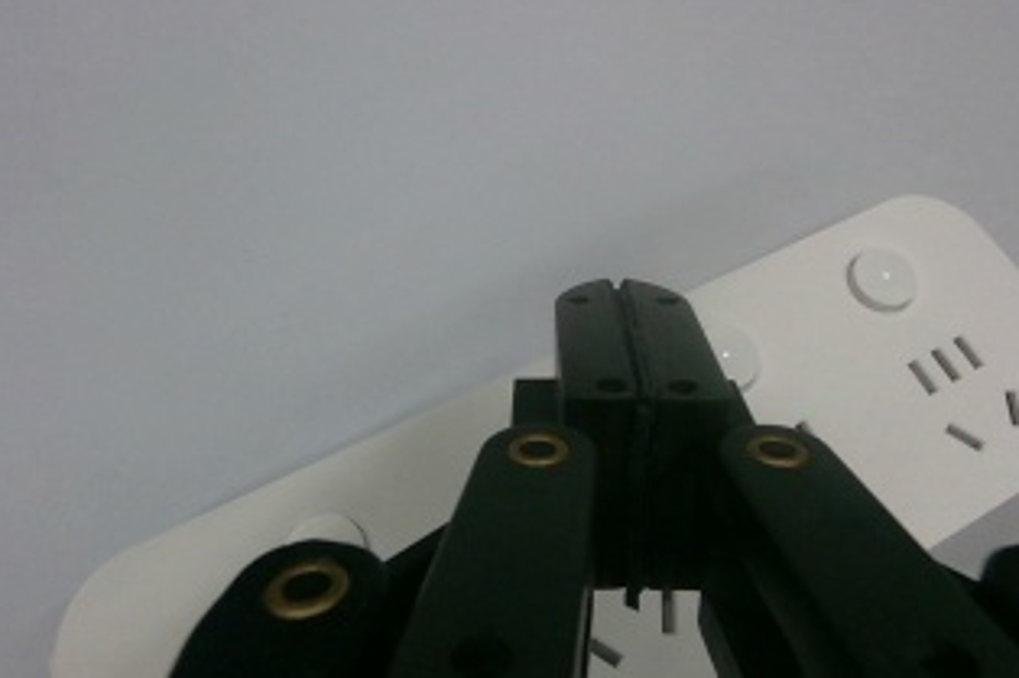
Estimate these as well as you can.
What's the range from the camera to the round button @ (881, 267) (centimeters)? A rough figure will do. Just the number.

15

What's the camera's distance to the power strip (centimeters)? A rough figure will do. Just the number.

15

